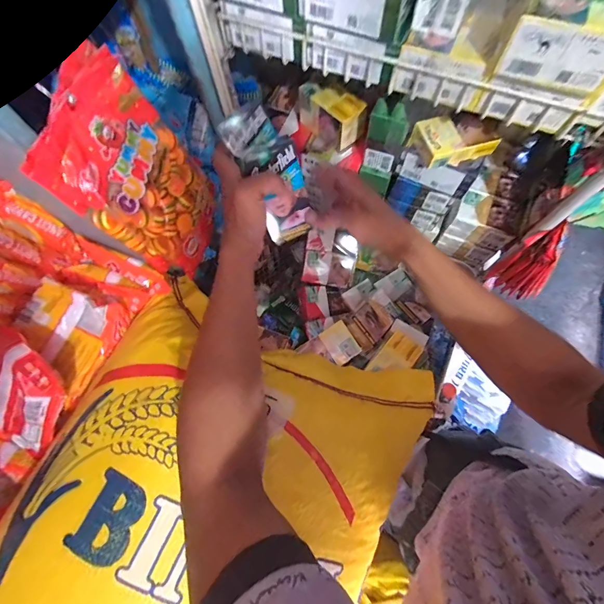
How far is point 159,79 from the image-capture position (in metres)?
0.546

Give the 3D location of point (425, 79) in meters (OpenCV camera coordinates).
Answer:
(0.127, -0.227, 0.325)

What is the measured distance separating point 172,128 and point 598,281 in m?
1.681

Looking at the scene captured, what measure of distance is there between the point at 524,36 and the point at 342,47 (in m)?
0.164

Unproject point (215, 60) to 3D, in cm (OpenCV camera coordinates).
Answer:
(-9.8, -27.5, 36.1)

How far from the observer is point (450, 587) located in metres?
0.234

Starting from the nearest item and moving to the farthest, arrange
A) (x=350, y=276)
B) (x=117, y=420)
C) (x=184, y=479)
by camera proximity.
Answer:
1. (x=184, y=479)
2. (x=117, y=420)
3. (x=350, y=276)

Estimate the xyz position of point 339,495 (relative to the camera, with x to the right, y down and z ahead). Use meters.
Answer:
(0.036, 0.188, 0.309)

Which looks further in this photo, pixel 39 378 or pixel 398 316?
pixel 398 316

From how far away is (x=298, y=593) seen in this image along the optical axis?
0.166 meters

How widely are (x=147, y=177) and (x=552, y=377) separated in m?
0.460

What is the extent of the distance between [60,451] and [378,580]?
0.745 meters

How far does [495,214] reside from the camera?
48.0cm

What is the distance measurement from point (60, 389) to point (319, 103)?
460mm

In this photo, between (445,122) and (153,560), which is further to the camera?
(445,122)

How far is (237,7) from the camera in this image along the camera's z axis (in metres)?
0.341

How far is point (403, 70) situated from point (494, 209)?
265 mm

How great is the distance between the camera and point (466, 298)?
0.352 m

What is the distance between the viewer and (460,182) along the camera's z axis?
41.4cm

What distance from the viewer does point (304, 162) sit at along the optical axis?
48.7 cm

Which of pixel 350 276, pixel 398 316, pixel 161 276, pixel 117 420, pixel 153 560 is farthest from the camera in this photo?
pixel 350 276

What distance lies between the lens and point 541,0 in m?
0.254

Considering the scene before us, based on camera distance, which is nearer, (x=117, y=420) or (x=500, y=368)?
(x=117, y=420)
